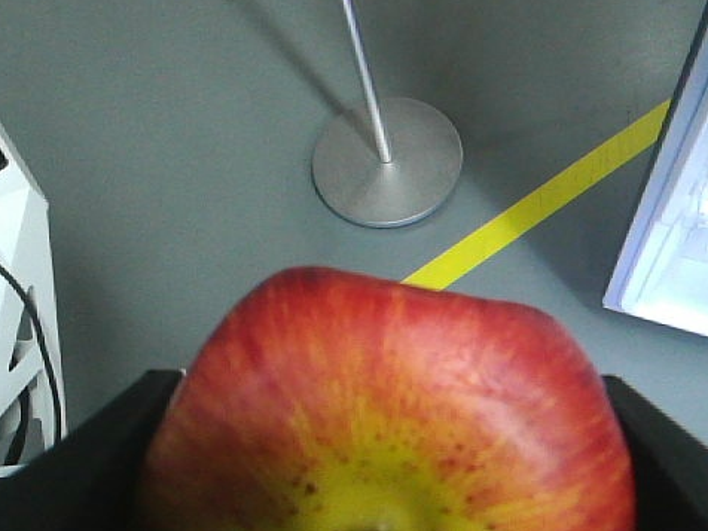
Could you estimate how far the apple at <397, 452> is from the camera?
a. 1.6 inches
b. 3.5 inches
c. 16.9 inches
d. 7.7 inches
b

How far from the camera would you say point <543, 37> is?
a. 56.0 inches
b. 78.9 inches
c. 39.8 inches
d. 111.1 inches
a

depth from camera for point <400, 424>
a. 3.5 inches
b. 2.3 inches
a

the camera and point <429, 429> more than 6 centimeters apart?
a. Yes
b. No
a

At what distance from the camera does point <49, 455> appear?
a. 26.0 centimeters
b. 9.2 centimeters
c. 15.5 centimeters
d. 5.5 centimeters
b

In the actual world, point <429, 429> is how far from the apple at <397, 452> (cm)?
0.5 centimeters

